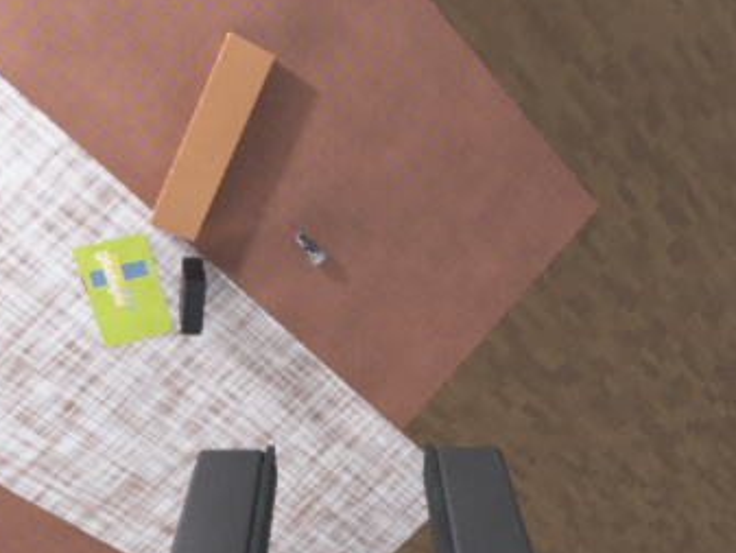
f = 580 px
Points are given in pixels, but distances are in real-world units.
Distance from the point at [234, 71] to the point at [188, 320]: 7.1 inches
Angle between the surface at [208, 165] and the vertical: 90°
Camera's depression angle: 63°
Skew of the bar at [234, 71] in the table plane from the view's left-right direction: 62°
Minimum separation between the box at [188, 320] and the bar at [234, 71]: 0.7 inches
